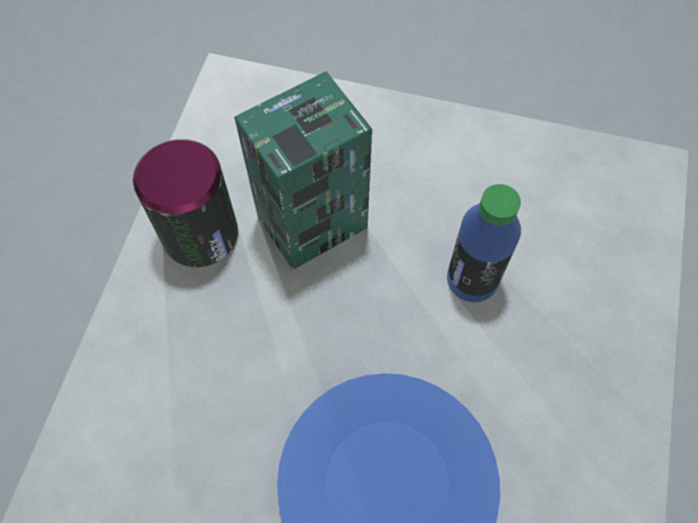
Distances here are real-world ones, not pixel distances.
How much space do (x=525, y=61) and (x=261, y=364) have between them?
4.131ft

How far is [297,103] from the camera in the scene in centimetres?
56.8

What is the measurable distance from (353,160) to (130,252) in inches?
9.87

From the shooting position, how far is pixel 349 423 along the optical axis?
0.612 metres

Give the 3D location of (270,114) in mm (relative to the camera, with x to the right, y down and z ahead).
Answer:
(-61, -115, 563)

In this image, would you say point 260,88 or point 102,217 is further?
point 102,217

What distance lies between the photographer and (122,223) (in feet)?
4.851

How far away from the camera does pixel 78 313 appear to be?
1392 mm

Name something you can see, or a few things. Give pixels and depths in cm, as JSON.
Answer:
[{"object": "bottle", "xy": [485, 244], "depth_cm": 57.3}]

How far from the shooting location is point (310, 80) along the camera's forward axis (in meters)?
0.577

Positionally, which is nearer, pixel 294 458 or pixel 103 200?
pixel 294 458

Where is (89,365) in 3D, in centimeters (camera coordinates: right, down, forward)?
(-23.1, 9.3, 64.2)

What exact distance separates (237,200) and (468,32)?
45.87 inches

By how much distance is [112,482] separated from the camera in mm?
598

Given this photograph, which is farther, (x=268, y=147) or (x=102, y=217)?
(x=102, y=217)

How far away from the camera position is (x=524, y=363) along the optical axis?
642mm

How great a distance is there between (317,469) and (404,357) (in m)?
0.125

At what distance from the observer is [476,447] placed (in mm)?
595
